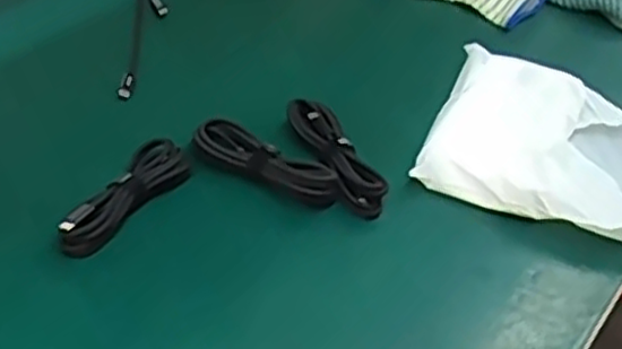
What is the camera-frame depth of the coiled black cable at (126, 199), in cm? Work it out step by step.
Edges: (60, 246), (181, 149)
Physical size across the line of sight ≈ 10.1 cm
Size in the image = √((181 − 60)² + (246 − 149)²) = 155 px
Focal length ≈ 780 px
Depth = focal length × physical size ÷ size in the image = 780 × 10.1 ÷ 155 = 50.8 cm
